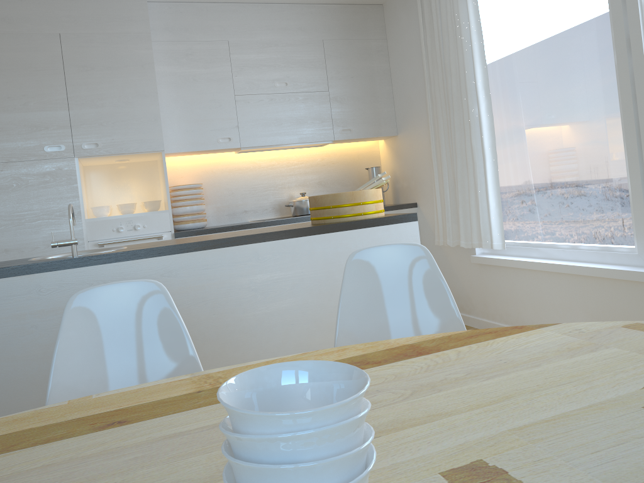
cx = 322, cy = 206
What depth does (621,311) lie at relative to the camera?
2.86 metres

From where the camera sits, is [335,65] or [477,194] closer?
[477,194]

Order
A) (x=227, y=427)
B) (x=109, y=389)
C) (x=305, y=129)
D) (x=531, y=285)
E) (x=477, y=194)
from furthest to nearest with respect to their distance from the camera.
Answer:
(x=305, y=129) → (x=477, y=194) → (x=531, y=285) → (x=109, y=389) → (x=227, y=427)

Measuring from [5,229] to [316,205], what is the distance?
89.1 inches

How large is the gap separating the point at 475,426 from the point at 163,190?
12.6ft

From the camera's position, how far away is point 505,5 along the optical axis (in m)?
3.56

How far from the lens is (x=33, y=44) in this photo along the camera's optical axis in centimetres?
374

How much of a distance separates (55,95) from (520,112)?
3.08 m

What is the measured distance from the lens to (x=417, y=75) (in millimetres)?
4462

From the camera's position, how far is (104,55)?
3893 millimetres

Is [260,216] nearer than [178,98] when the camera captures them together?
No

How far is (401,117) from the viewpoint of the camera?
479cm

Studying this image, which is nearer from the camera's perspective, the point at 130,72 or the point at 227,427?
the point at 227,427

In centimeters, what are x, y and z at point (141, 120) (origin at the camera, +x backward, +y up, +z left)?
(-397, 61, 129)

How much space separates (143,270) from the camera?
7.33 feet

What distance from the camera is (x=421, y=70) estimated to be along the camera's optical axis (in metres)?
4.41

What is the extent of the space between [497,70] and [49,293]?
2.98 meters

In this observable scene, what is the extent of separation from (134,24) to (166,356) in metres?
3.11

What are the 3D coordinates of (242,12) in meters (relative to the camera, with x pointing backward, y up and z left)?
(-4.45, 1.55, 0.64)

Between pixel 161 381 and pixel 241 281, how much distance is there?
1214mm

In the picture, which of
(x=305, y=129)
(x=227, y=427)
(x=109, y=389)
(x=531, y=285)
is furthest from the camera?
(x=305, y=129)

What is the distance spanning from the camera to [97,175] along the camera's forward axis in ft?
14.4

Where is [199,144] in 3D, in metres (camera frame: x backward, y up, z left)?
(-4.30, 0.47, 0.95)
